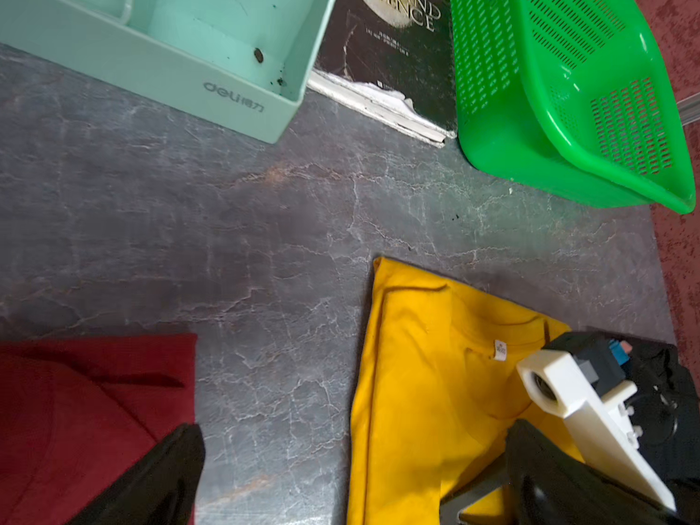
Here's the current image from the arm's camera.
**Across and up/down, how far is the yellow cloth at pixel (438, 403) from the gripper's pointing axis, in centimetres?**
6.4 centimetres right / 10.9 centimetres down

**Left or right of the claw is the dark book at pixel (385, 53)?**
Right

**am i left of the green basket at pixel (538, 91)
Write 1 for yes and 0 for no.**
1

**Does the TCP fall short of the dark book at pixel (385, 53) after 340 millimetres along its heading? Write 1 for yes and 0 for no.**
0

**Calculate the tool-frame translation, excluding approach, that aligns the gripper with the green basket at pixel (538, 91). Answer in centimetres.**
13.0 centimetres right / 8.5 centimetres up

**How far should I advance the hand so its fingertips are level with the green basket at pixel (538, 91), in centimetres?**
About 18.3 centimetres

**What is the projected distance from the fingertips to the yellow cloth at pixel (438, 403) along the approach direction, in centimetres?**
About 10.1 centimetres

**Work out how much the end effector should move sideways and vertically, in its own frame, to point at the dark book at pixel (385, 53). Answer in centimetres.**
2.7 centimetres right / 11.2 centimetres up

